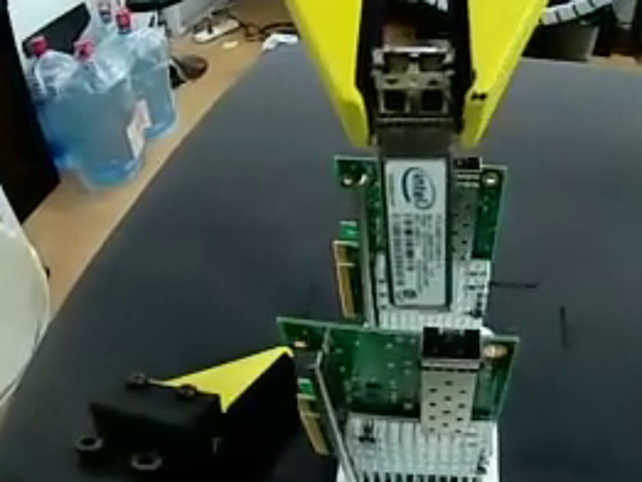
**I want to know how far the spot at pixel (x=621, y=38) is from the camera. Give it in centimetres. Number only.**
223.4

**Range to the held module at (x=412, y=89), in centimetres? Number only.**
10.6

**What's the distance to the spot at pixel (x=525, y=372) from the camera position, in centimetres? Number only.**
27.9

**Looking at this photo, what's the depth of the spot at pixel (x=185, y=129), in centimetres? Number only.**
199.7

